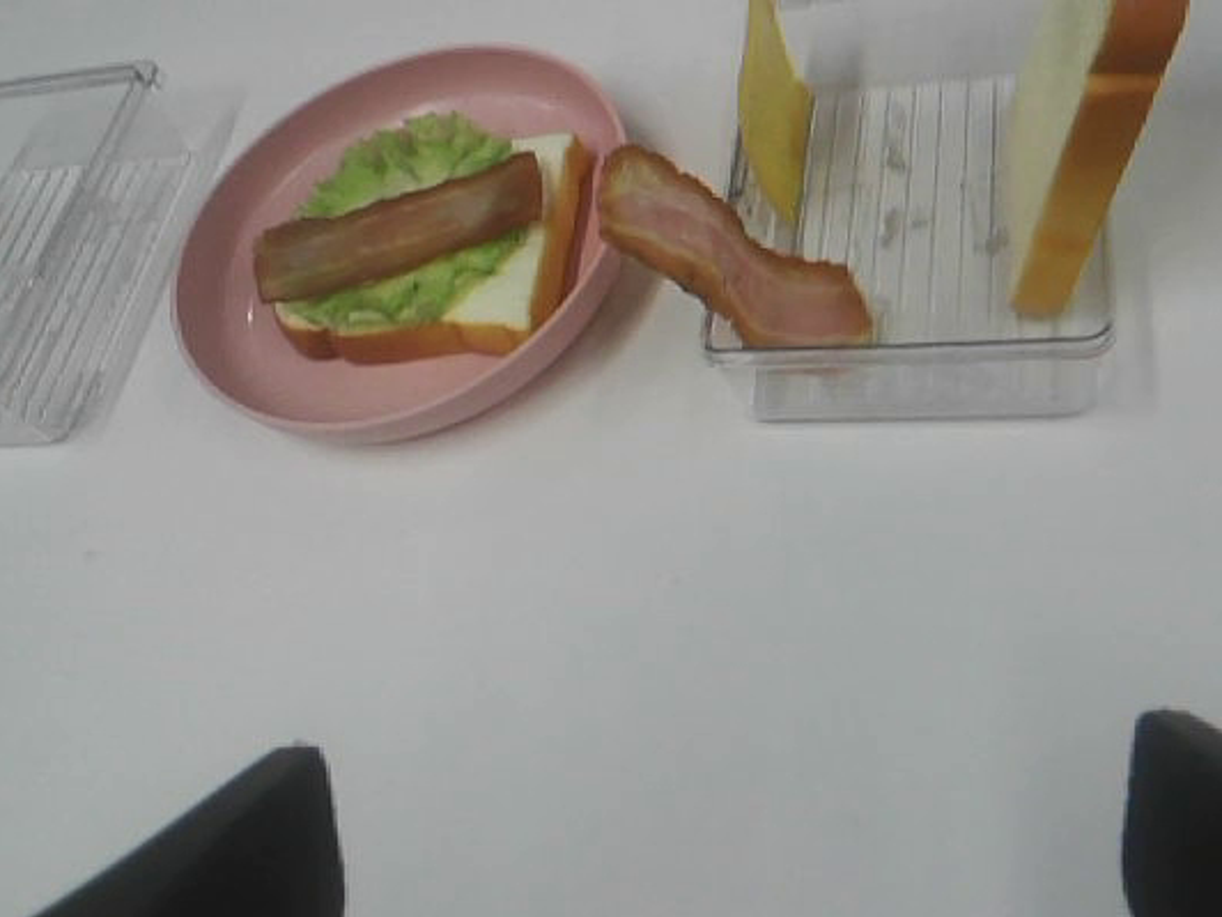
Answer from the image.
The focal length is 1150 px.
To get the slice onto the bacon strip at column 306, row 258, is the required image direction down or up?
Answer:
Down
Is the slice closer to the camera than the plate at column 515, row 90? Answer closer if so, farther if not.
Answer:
Closer
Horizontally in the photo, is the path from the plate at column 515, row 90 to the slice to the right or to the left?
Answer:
Right
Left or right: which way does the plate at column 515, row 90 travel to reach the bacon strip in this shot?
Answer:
Left
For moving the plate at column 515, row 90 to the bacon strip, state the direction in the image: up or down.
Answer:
Down
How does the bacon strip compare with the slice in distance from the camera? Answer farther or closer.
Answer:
Farther
